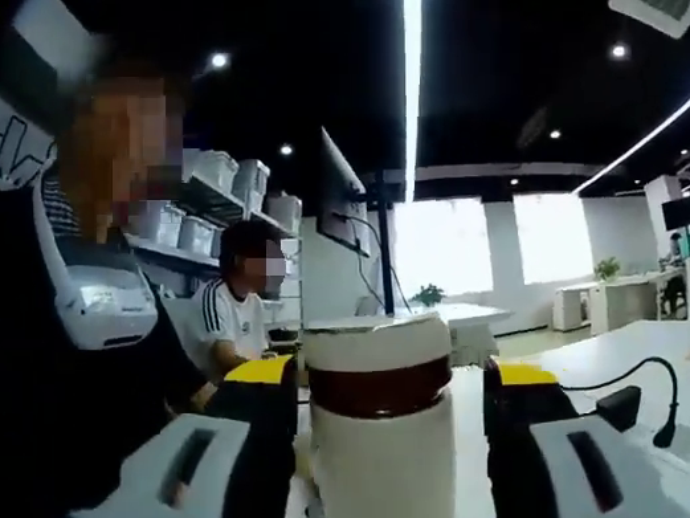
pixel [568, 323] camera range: 3.22 meters
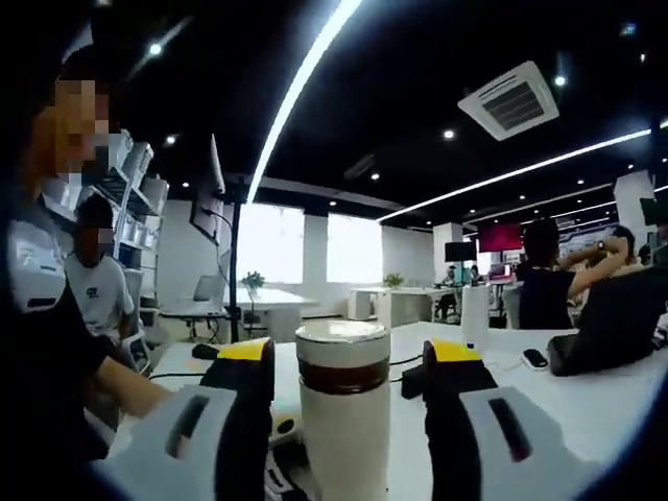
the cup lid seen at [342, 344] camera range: 0.10 meters
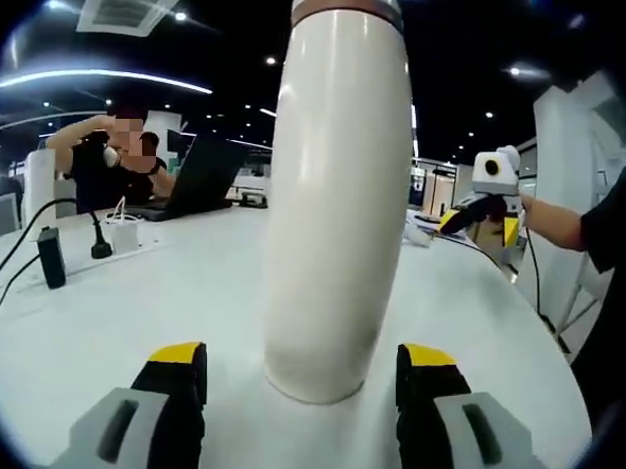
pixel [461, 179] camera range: 4.74 meters
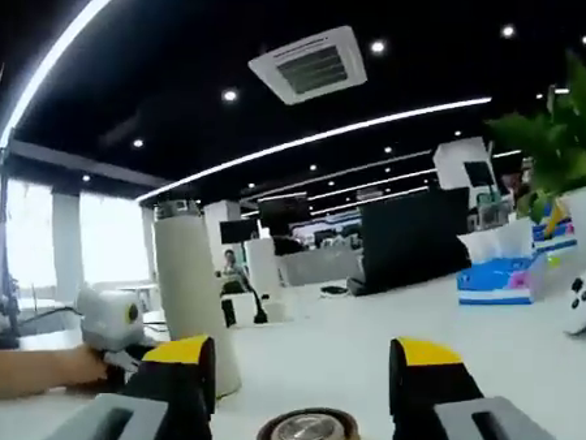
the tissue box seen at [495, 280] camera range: 0.31 meters
